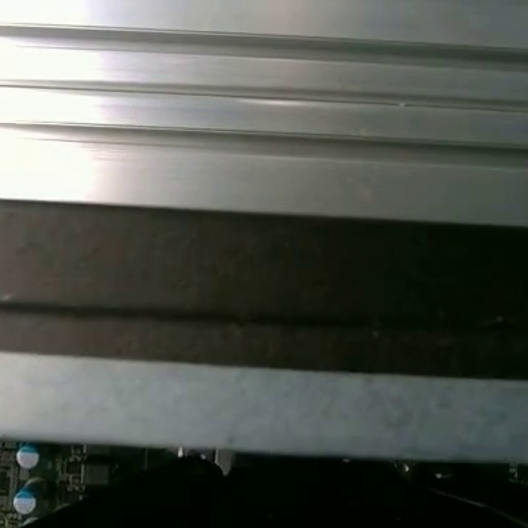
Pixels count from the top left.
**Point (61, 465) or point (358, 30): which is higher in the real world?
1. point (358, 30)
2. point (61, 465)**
2.

